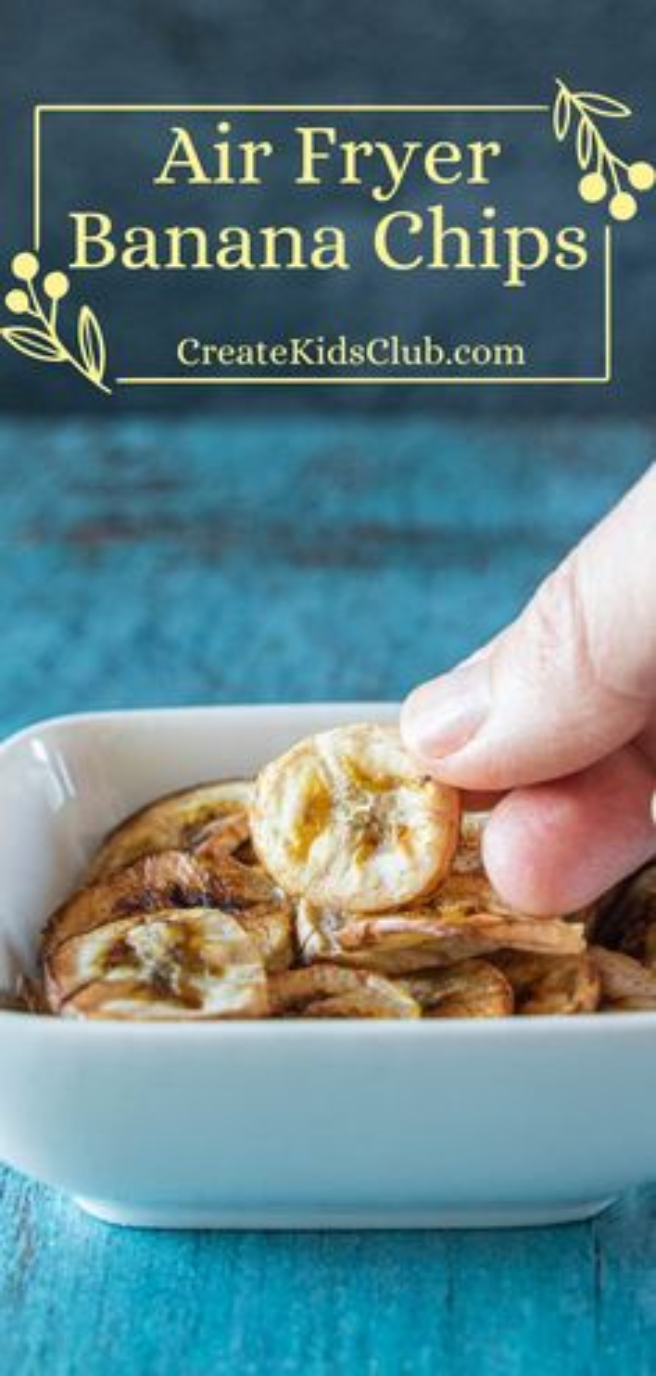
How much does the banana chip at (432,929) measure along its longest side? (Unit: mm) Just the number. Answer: 35
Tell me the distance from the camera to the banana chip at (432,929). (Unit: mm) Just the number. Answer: 453
